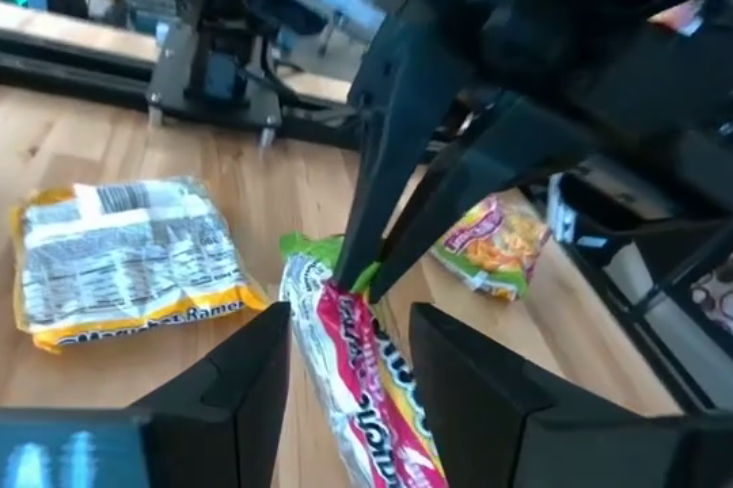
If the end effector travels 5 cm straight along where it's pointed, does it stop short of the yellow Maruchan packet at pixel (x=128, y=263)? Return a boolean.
True

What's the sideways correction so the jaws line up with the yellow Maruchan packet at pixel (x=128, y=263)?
Left by 5 in

